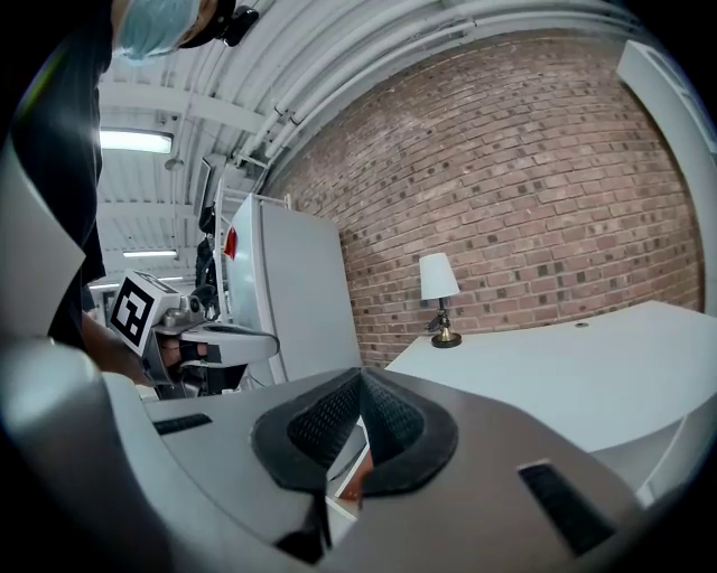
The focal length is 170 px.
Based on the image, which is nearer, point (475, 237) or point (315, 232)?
point (475, 237)

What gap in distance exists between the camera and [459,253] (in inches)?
28.15

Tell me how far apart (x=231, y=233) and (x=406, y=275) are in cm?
95.4

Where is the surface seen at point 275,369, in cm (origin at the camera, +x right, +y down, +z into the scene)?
(-33.9, 34.6, 59.6)

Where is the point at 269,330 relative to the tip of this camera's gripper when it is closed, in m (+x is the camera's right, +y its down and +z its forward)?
(-0.352, 0.133, 0.510)

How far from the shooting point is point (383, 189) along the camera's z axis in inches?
36.42

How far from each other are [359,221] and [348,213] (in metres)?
0.112

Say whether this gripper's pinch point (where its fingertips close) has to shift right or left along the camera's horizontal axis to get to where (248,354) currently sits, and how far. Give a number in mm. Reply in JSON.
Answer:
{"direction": "left", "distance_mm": 110}

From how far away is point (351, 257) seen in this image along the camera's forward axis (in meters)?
1.111

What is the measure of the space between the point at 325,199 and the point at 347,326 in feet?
3.181

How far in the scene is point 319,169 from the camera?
1.254m

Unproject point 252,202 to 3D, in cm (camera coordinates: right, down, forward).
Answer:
(-46.3, -35.9, 61.9)

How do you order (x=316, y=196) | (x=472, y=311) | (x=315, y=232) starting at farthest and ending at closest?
(x=316, y=196) > (x=315, y=232) > (x=472, y=311)

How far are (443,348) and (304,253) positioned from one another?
784 millimetres

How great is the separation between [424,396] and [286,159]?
89.97 inches

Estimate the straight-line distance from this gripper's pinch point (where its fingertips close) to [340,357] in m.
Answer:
0.880

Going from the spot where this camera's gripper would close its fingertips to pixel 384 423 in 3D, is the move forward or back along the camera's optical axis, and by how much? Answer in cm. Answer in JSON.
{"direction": "back", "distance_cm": 3.6}

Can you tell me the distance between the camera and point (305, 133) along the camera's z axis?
1.314m

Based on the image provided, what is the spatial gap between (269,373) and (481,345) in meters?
0.865

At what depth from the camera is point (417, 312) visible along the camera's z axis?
866 mm

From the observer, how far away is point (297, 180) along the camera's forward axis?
4.797 ft

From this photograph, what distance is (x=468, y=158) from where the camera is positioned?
62.4cm

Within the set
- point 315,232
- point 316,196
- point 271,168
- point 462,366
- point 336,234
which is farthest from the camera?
point 271,168

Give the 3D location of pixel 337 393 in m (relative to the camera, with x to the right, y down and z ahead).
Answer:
(-0.011, 0.055, 0.076)

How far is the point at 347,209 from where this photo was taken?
3.613ft

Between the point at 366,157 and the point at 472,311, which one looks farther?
the point at 366,157

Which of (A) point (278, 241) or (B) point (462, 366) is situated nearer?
(B) point (462, 366)
